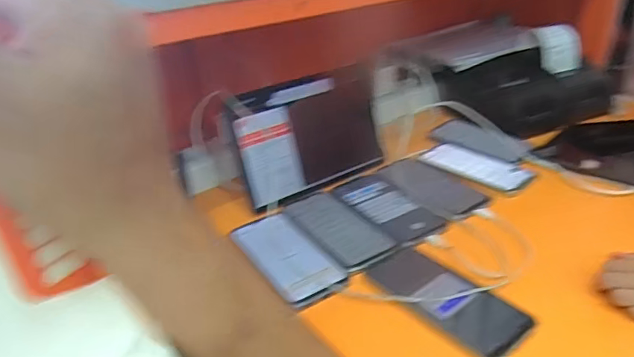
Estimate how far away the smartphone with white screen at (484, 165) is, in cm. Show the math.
Edge pixels: (426, 151), (527, 184)
Physical span across the line of sight ≈ 16.5 cm
Apparent span = √((527 - 426)² + (184 - 151)²) = 106 px
Focal length ≈ 480 px
Distance = focal length × physical span / apparent span = 480 × 16.5 / 106 = 74.7 cm
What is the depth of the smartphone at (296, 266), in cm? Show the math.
Edge pixels: (253, 221), (326, 294)
Physical span across the line of sight ≈ 12.4 cm
Apparent span = √((326 - 253)² + (294 - 221)²) = 103 px
Distance = focal length × physical span / apparent span = 480 × 12.4 / 103 = 57.8 cm
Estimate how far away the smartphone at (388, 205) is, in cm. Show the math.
Edge pixels: (347, 182), (428, 236)
Physical span across the line of sight ≈ 13.4 cm
Apparent span = √((428 - 347)² + (236 - 182)²) = 97 px
Distance = focal length × physical span / apparent span = 480 × 13.4 / 97 = 66.3 cm
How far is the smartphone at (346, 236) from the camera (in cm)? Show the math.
Edge pixels: (296, 202), (375, 260)
Physical span across the line of sight ≈ 12.9 cm
Apparent span = √((375 - 296)² + (260 - 202)²) = 98 px
Distance = focal length × physical span / apparent span = 480 × 12.9 / 98 = 63.2 cm
